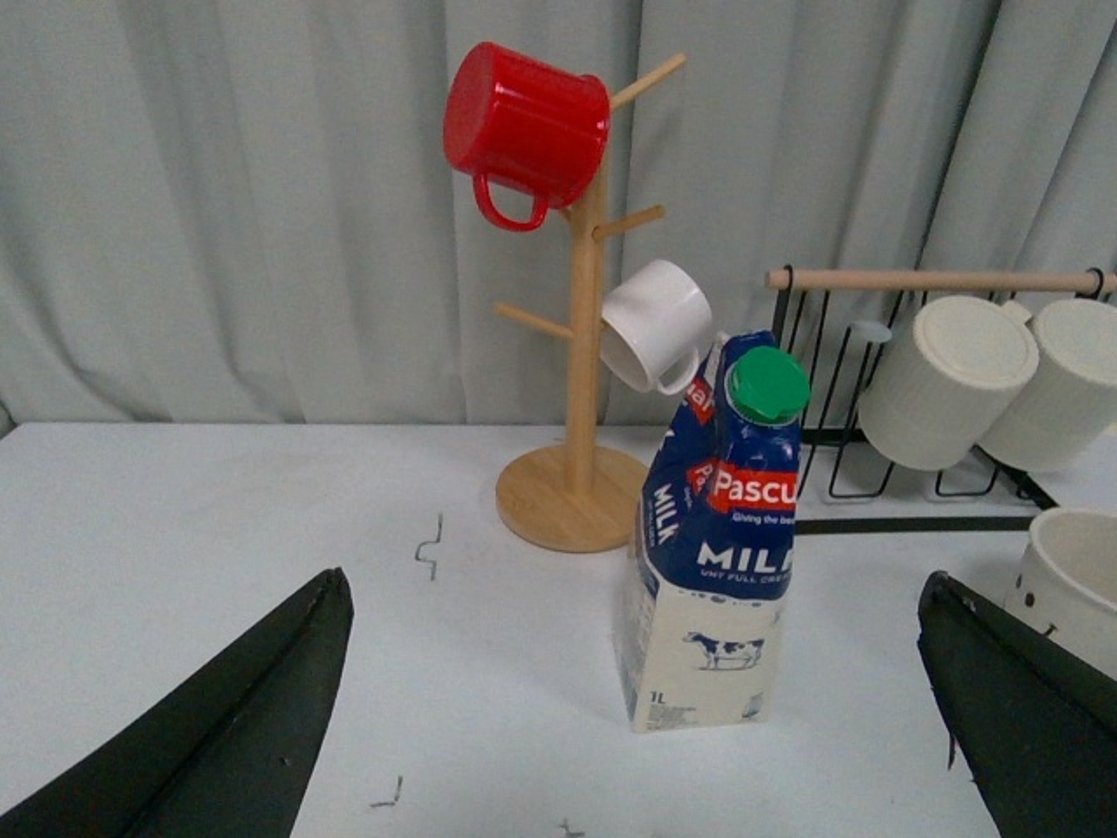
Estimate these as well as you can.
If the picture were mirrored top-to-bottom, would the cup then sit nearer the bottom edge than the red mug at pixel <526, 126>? no
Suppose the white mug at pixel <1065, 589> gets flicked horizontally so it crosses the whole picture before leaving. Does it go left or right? left
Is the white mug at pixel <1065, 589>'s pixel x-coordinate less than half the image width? no
